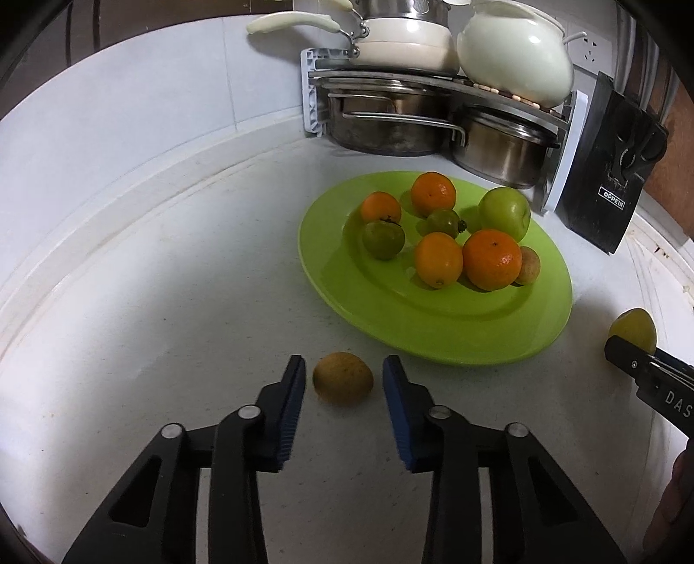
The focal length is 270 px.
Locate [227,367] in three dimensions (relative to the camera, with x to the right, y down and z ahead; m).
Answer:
(-0.067, 0.042, 0.139)

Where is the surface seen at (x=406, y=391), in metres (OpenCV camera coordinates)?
(0.022, 0.035, 0.090)

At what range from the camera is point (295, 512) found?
0.089 meters

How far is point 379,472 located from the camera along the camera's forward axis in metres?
0.103

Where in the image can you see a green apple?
[505,214]

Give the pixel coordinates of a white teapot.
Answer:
(516, 57)

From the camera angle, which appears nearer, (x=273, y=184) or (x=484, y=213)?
(x=484, y=213)

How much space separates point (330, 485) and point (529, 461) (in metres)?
0.086

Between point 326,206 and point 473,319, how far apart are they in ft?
0.470

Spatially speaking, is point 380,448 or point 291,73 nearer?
point 380,448

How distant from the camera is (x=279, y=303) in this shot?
0.170m

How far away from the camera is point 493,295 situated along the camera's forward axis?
0.164 m

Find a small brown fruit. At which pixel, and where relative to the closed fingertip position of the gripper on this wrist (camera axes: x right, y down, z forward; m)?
[343,378], offset (0.000, 0.002, -0.017)

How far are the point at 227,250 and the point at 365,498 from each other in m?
0.202

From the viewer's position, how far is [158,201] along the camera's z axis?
27.6cm

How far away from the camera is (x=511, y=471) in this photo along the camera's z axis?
48 millimetres

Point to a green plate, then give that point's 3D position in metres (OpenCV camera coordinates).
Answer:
[434,330], at (0.049, 0.019, 0.138)

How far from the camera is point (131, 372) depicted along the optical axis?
0.131 m

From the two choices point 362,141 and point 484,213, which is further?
point 362,141

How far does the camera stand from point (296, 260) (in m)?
0.197

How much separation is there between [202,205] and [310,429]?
0.270 m
